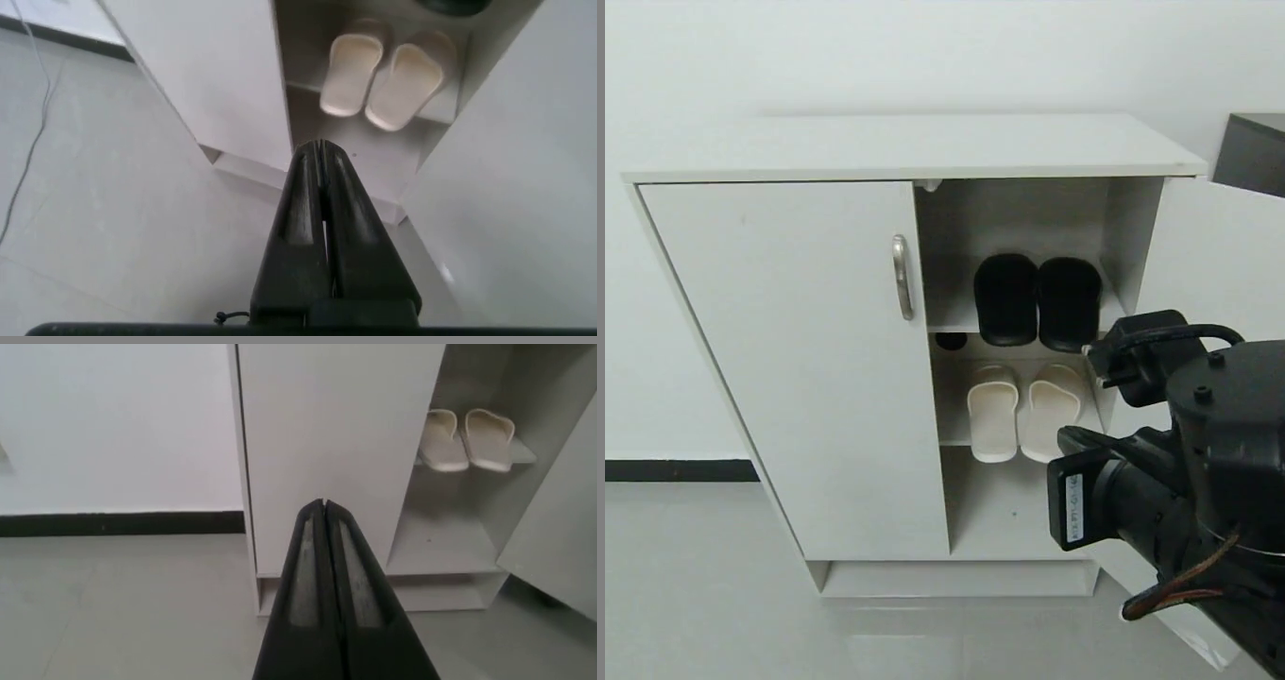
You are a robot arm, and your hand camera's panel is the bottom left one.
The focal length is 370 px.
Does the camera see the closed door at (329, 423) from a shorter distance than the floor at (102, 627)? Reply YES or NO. YES
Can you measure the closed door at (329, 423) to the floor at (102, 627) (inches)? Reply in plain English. My estimate is 28.6 inches.
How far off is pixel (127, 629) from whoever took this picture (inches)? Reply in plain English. 34.1 inches.
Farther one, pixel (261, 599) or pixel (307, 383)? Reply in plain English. Probably pixel (261, 599).
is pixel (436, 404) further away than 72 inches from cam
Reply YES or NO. NO
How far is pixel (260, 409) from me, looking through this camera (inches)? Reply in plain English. The camera is 21.2 inches from pixel (260, 409).
